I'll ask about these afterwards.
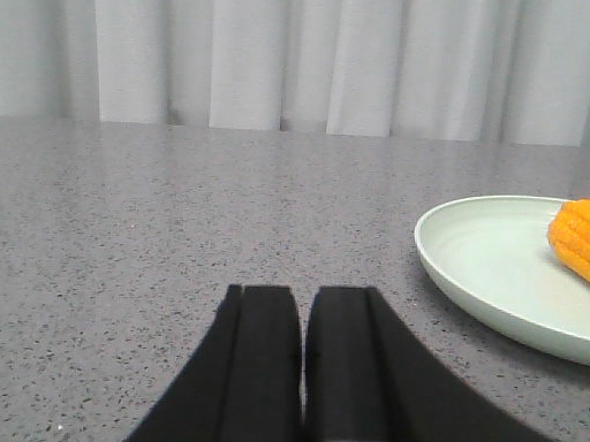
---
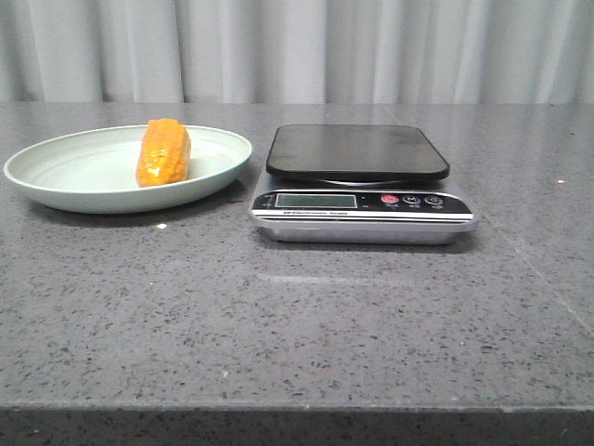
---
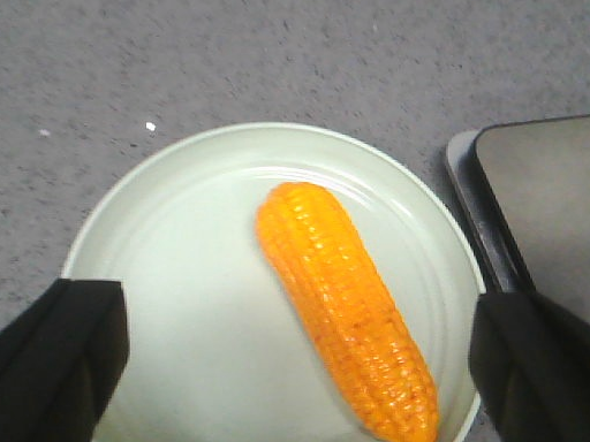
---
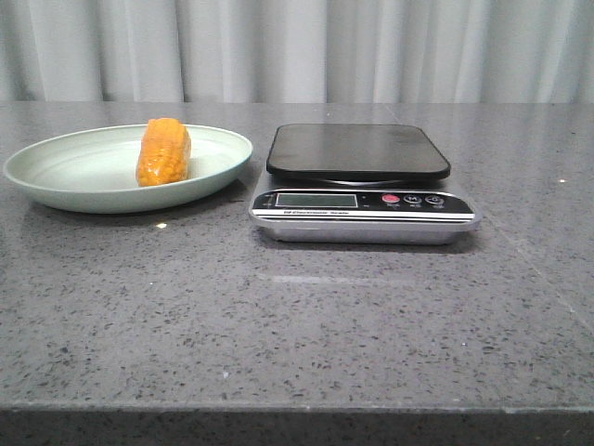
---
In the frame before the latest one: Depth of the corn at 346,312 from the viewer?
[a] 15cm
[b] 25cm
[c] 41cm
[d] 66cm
[b] 25cm
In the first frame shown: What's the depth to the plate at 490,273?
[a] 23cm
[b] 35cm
[b] 35cm
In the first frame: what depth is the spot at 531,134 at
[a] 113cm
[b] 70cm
[b] 70cm
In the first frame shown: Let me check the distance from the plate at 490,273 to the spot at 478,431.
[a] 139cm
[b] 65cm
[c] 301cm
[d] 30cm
[d] 30cm
